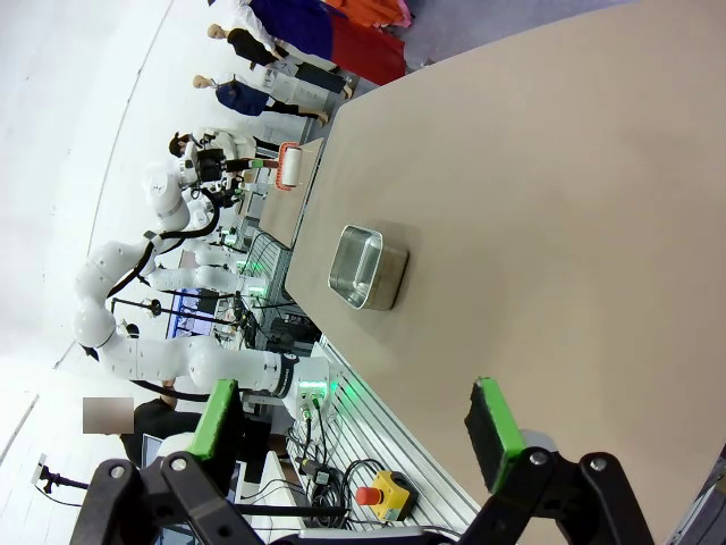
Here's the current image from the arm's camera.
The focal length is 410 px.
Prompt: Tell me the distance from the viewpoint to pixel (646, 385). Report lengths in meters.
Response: about 0.274m

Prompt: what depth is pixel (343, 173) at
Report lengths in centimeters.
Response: about 102.1cm

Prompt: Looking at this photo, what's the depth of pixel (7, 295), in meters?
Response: about 3.564m

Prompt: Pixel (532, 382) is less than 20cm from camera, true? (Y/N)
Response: N

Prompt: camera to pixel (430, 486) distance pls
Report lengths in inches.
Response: about 26.9in

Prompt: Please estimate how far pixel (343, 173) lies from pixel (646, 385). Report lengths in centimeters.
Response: about 87.6cm

